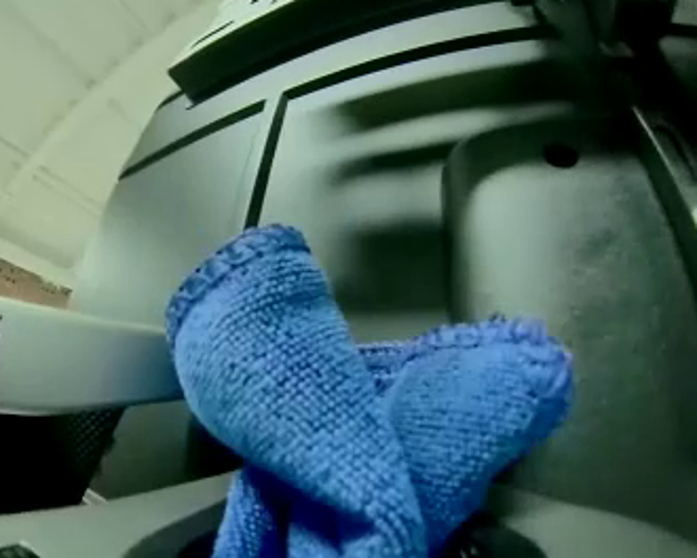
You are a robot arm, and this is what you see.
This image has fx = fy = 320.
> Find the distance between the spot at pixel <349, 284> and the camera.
6.0 in
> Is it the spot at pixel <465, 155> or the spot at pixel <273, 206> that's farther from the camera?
the spot at pixel <273, 206>
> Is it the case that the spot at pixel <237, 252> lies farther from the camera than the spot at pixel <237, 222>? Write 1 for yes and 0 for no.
0
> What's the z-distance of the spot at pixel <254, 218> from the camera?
7.8 in
